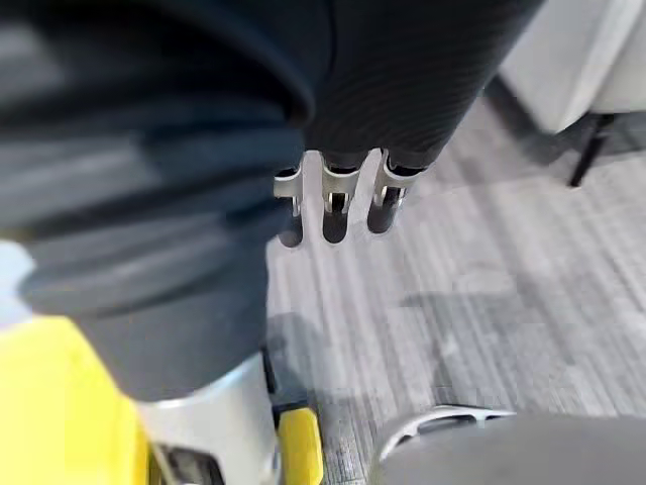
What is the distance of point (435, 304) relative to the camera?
0.556 metres

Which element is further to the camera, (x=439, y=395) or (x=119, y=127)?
(x=439, y=395)

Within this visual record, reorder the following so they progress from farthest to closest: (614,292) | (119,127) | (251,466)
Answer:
(614,292) > (251,466) > (119,127)

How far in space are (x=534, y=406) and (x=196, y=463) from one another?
22.01 inches

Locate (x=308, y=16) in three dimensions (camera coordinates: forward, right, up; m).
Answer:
(0.046, -0.001, 0.036)

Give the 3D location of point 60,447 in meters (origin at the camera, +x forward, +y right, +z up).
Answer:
(0.224, -0.189, -0.143)

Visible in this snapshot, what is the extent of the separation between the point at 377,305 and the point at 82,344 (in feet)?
1.520

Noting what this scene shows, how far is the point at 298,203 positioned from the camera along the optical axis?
5.59 inches

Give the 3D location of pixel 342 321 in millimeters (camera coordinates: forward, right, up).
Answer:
(604, 56, -132)

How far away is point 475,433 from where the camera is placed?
195 mm

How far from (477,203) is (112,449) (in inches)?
25.41

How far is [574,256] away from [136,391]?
0.653 metres

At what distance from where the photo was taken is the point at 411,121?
0.075 metres

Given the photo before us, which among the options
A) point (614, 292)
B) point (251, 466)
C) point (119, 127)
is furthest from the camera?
point (614, 292)

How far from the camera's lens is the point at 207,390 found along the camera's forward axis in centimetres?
6.8

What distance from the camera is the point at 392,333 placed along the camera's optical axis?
56.4 cm

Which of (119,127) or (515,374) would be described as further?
(515,374)

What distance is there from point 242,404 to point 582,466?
173mm

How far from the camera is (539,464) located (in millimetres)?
150

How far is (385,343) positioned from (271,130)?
1.829 ft

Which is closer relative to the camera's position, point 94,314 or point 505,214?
point 94,314

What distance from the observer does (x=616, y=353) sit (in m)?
0.448

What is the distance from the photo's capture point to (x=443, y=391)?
0.505 metres
